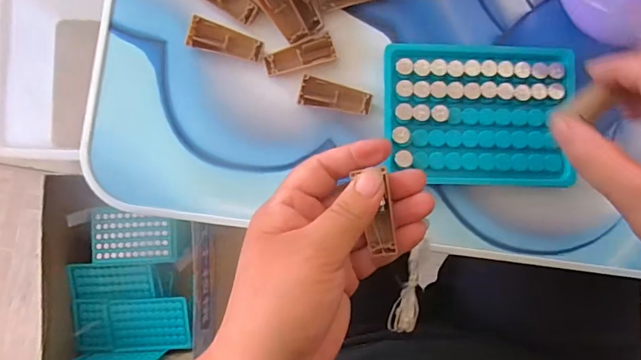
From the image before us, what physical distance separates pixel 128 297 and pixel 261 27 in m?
0.62

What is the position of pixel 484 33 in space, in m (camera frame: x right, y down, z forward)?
(0.118, -0.105, 0.312)

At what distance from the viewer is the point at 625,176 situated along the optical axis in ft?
0.68

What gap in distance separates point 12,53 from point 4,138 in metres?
0.14

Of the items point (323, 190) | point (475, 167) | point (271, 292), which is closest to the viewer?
point (271, 292)

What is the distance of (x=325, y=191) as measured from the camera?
0.25m

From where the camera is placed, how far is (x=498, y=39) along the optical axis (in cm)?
31.1

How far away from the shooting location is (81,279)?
2.489 feet

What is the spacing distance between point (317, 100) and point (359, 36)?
5.6cm

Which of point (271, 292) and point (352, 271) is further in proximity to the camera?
point (352, 271)

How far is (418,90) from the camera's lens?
0.30 meters

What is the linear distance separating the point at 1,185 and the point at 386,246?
83.9 centimetres

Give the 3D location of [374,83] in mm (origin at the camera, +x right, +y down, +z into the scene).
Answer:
(38, -66, 305)

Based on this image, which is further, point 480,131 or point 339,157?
point 480,131

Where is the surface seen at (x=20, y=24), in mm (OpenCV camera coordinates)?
(-470, -246, 763)

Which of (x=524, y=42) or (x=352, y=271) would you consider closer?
(x=352, y=271)

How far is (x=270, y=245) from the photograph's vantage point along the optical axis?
0.22 metres

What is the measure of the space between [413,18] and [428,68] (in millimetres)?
46

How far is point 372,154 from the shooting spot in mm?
251

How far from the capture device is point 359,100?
1.000ft

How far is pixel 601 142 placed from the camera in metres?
0.21

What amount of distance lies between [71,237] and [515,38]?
0.72m

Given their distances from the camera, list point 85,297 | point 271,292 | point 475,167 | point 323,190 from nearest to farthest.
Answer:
point 271,292
point 323,190
point 475,167
point 85,297
